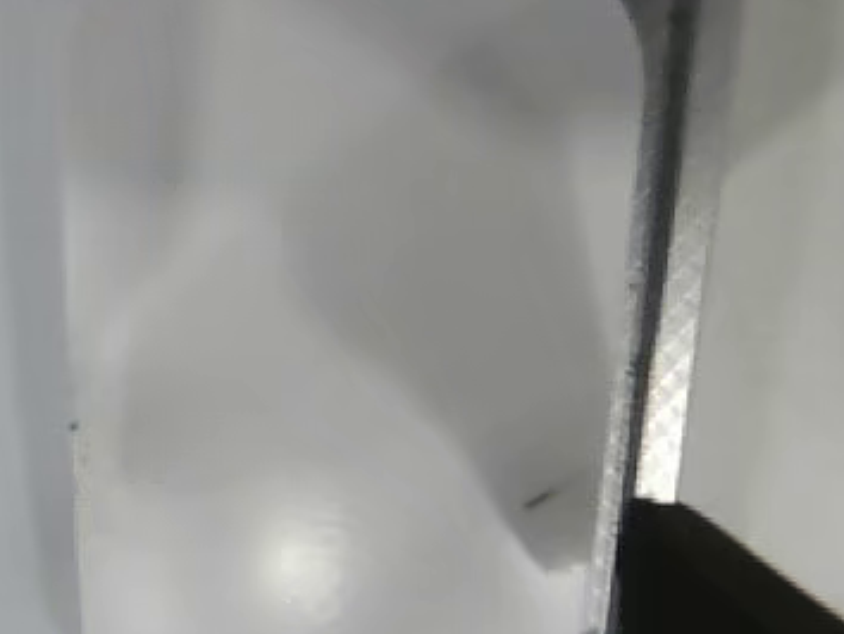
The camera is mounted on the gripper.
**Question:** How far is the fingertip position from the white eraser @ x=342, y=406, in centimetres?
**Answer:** 2.2 centimetres.

